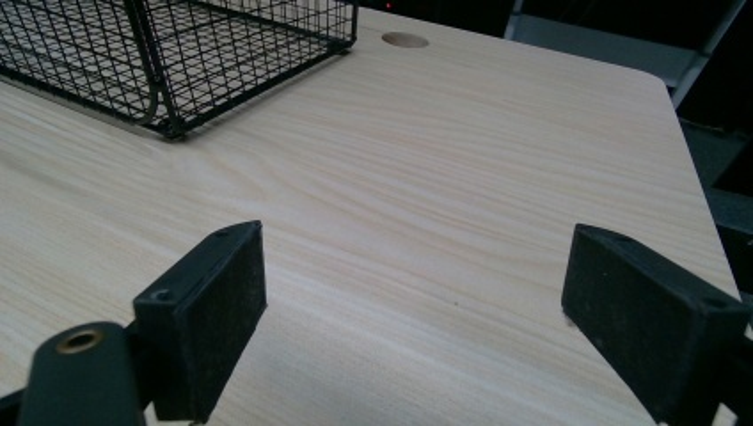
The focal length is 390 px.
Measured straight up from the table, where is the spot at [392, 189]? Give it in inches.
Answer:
Approx. 0.0 inches.
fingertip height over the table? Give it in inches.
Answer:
Approx. 1.8 inches.
